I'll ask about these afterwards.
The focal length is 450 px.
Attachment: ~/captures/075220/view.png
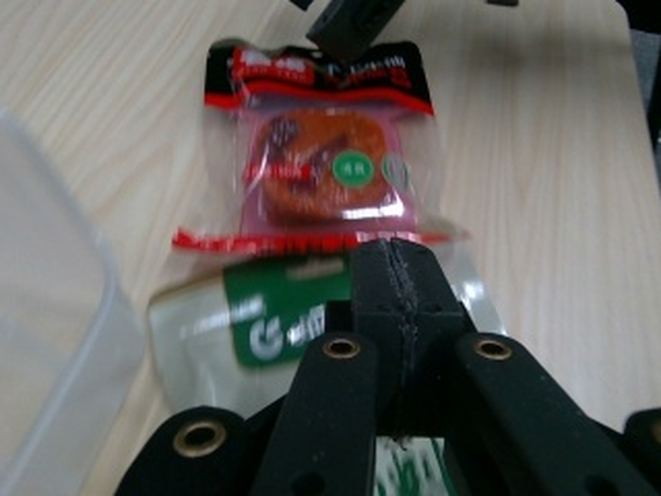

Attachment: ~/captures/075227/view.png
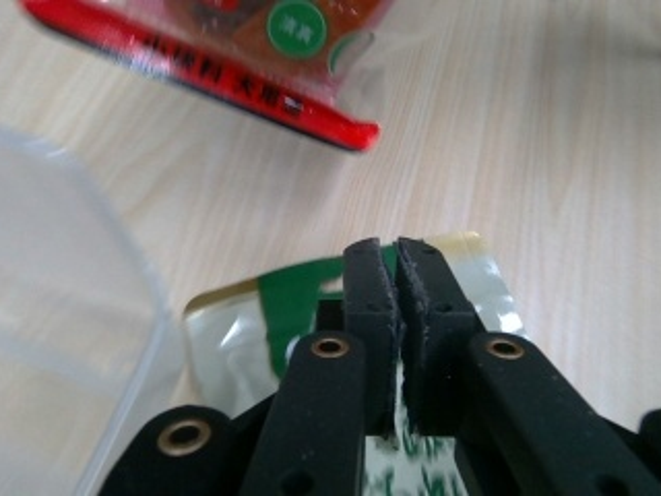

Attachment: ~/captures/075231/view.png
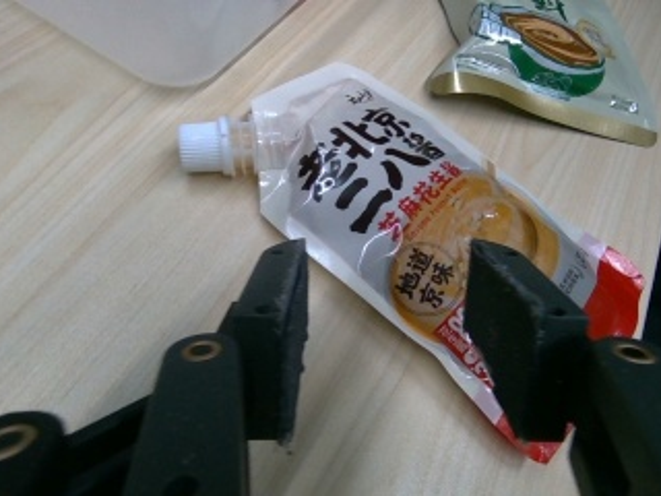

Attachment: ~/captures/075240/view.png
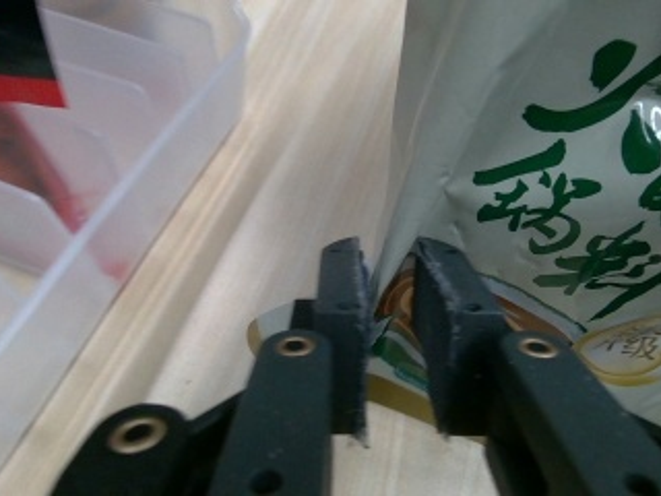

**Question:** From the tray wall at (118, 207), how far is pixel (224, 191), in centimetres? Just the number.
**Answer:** 7.1

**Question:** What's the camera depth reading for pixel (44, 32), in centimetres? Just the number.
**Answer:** 10.8

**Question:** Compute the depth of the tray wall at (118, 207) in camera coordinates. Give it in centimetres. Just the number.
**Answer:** 15.0

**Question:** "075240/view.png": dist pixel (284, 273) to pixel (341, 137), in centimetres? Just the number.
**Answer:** 9.1

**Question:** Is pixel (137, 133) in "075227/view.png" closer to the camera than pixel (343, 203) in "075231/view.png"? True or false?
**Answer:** False.

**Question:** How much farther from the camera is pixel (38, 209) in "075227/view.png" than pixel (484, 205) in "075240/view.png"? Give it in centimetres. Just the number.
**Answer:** 10.5

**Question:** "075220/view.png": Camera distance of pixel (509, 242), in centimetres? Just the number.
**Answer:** 19.2

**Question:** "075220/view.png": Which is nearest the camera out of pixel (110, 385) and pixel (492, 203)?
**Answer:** pixel (110, 385)

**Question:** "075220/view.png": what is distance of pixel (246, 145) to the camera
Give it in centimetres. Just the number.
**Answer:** 20.2

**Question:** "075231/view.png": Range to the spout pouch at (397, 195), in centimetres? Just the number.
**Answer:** 15.7

